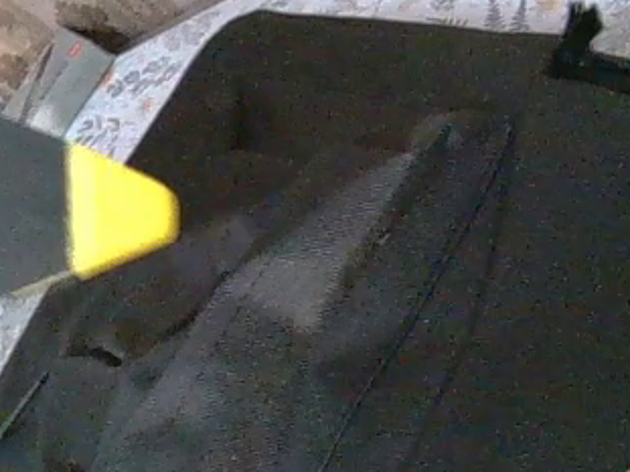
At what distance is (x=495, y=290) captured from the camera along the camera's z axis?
0.25 meters

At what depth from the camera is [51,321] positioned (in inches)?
15.88

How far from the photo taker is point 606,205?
0.24 metres

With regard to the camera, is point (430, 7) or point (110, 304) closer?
point (110, 304)

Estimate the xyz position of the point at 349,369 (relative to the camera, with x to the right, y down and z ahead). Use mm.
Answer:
(11, 42, 251)

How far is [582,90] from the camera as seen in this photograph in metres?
0.27

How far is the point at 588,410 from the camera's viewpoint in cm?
21.7

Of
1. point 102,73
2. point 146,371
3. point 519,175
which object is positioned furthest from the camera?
point 102,73

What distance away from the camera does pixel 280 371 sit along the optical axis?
25.9 cm

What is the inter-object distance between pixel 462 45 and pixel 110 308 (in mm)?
200

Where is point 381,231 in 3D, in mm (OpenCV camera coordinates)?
(22, -1, 265)

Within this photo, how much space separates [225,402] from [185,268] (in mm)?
107

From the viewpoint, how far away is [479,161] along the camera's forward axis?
0.27 m

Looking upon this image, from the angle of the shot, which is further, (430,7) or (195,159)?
(430,7)

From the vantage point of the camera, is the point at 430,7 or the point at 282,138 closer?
the point at 282,138

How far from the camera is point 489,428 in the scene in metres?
0.23

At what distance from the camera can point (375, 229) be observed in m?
0.27

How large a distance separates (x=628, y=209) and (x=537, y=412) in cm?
6.8

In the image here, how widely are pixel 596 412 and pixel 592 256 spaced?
0.05m

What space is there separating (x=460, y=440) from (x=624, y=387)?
0.05 meters

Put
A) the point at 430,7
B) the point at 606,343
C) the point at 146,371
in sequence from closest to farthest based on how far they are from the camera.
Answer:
the point at 606,343 → the point at 146,371 → the point at 430,7

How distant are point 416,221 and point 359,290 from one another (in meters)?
0.03

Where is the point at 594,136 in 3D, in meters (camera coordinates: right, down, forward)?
(0.092, -0.033, 0.259)
